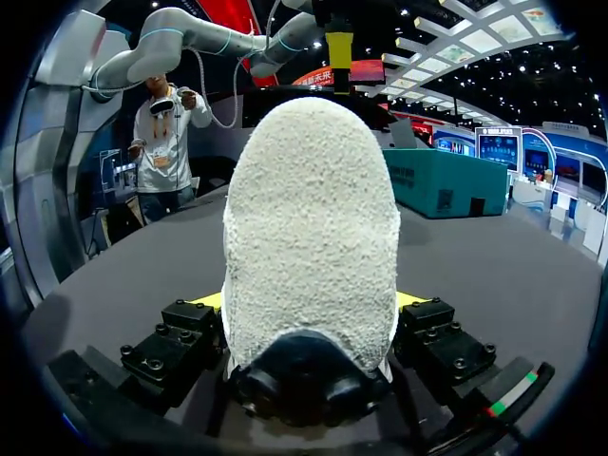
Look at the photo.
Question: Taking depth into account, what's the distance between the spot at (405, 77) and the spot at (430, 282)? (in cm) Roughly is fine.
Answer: Estimated: 774 centimetres.

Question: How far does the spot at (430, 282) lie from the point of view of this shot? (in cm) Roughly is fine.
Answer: I'd estimate 17 centimetres.

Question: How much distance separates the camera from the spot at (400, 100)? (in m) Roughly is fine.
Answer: It's roughly 5.69 metres from the lens.

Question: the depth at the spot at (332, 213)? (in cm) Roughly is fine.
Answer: Looks like 6 centimetres.

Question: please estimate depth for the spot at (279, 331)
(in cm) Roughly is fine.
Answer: Approximately 6 centimetres.

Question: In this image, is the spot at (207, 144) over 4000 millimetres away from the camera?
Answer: Nope.

